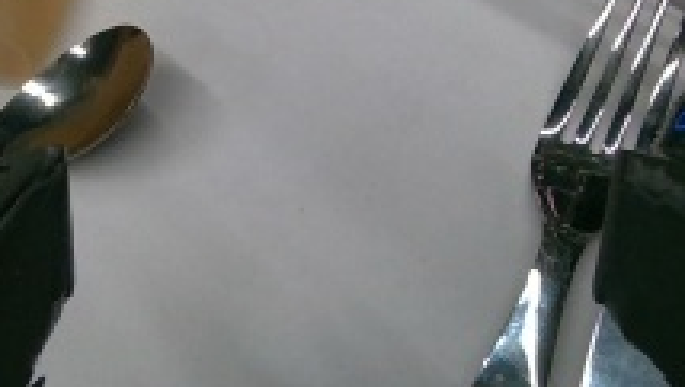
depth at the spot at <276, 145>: 17 centimeters
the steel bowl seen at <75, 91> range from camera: 16 centimeters
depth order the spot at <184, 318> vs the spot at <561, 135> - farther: The spot at <561, 135>
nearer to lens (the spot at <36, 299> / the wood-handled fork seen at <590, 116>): The spot at <36, 299>
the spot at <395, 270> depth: 15 centimeters
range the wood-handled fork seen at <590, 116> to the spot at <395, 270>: 6 centimeters
